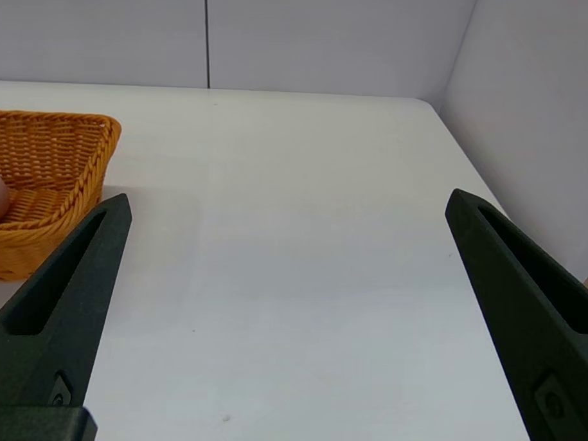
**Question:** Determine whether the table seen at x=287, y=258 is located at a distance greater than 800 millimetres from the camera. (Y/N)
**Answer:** N

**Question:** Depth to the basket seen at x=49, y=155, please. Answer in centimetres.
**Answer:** ~38.9 centimetres

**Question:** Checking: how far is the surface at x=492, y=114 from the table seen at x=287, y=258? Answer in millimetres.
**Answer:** ~366 millimetres

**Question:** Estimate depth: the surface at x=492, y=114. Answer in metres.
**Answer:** ~0.582 metres

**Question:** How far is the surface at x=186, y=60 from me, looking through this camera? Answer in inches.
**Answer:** ~23.7 inches

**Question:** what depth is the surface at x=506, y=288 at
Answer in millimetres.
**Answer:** ~100 millimetres

